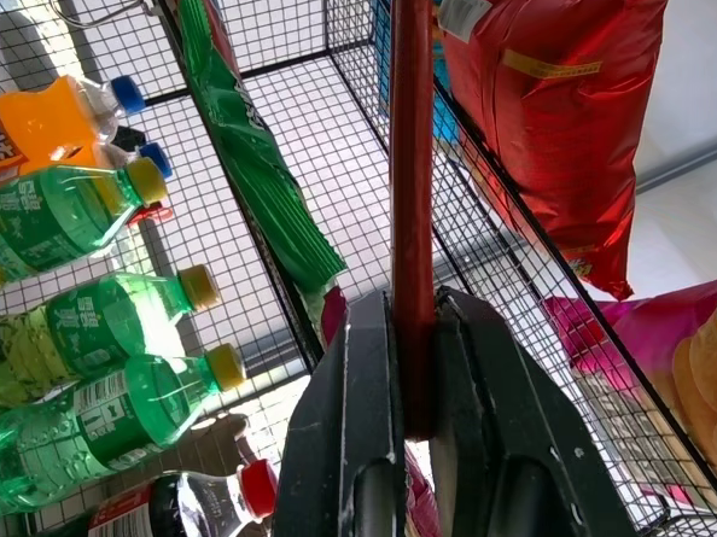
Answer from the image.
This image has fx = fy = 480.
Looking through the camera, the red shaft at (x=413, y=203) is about 8 cm away.
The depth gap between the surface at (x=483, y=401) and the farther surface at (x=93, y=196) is 23 cm.
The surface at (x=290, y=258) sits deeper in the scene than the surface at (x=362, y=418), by 8 cm.
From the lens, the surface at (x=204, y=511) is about 26 cm away.
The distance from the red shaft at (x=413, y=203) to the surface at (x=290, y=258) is 7 cm.
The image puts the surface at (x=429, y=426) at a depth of 8 cm.
